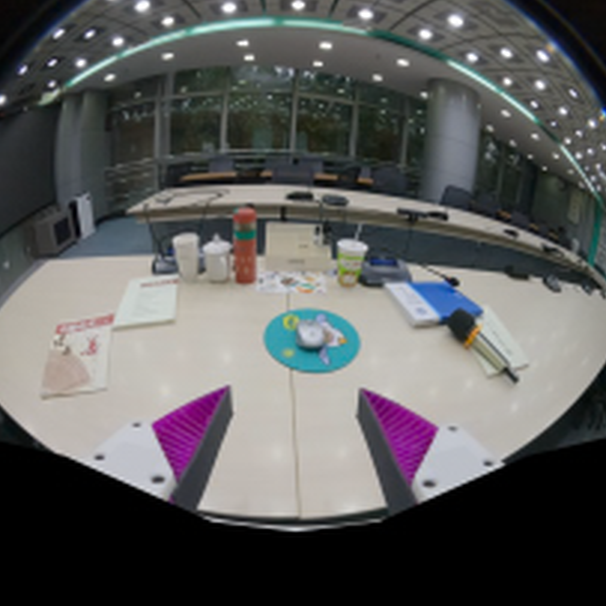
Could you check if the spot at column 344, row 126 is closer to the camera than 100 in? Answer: no
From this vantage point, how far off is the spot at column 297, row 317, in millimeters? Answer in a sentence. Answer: The range from the camera to the spot at column 297, row 317 is 657 mm.
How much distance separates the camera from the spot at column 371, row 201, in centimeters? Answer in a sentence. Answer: The distance from the camera to the spot at column 371, row 201 is 213.8 cm.
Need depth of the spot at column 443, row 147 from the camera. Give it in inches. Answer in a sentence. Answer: The camera sees the spot at column 443, row 147 at a depth of 126.0 in.
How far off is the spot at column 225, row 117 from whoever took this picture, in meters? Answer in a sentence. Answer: Along the camera's viewing axis, the spot at column 225, row 117 is 3.993 m out.
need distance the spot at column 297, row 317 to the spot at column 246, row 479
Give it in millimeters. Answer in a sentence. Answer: The Euclidean distance from the spot at column 297, row 317 to the spot at column 246, row 479 measures 415 mm.
